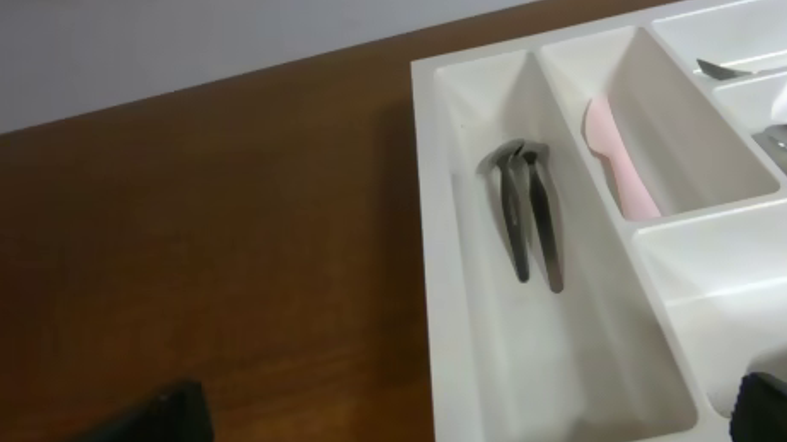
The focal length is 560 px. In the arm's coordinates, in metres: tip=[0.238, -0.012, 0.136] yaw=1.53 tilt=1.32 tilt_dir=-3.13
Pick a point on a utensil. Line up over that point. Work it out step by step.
Utensil: pixel (601, 130)
Going straight down, the gripper lands: below the image
Offset right in the image ≈ 0.064 m
Offset up in the image ≈ 0.283 m
Image right, in the arm's axes = (cos(yaw), sin(yaw)) = (cos(1.53), sin(1.53)) = (0.041, 0.999)
Image up, in the arm's axes = (-sin(yaw), cos(yaw)) = (-0.999, 0.041)
Move = offset right × image right + offset up × image up = 0.064 × (0.041, 0.999) + 0.283 × (-0.999, 0.041) = (-0.280, 0.076) m
New position = tip + move = (0.238, -0.012) + (-0.280, 0.076) = (-0.042, 0.064) m
Length of the move = √((-0.280)² + 0.076²) = 0.290 m
Lined up before the move (within 0.02 m)? 0.290 ≥ 0.02, so no
